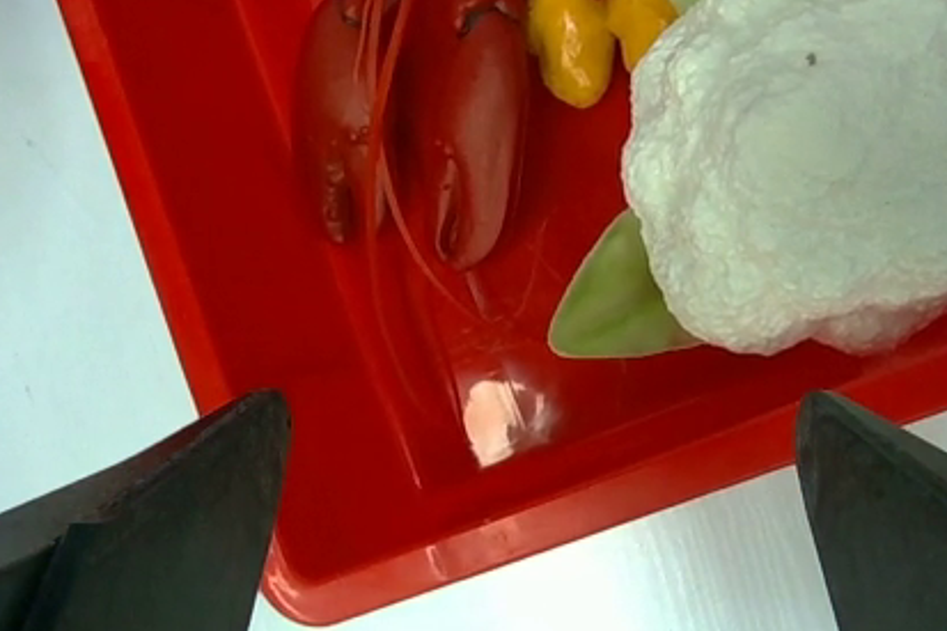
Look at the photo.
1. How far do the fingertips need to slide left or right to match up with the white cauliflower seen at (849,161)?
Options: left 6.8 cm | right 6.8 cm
right 6.8 cm
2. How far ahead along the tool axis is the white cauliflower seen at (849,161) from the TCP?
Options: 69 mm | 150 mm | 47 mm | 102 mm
69 mm
